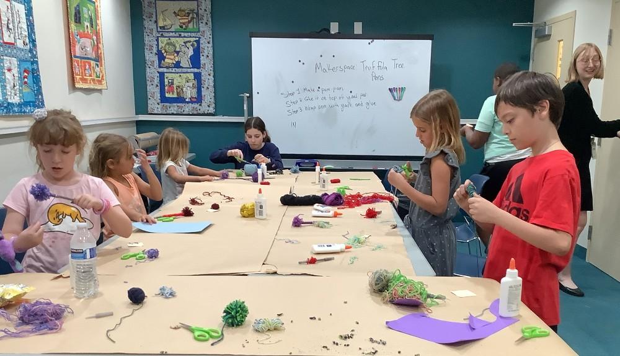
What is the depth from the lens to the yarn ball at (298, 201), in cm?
231.4
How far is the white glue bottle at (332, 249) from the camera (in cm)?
153.5
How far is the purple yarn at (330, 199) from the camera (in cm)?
230.9
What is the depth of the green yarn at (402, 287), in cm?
110.8
